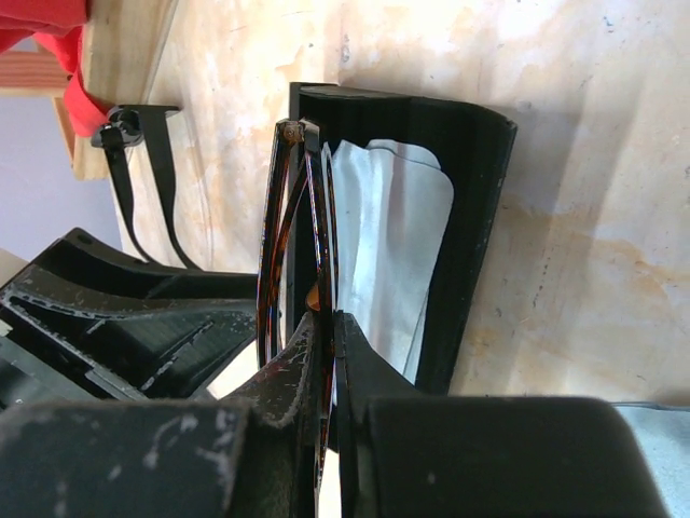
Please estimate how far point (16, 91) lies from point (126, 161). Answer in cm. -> 15.7 cm
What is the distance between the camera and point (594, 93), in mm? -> 111 mm
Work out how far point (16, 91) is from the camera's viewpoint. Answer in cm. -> 45.5 cm
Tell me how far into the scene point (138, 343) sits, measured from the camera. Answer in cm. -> 21.3 cm
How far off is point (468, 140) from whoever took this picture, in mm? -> 135 mm
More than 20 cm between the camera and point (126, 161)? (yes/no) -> Yes
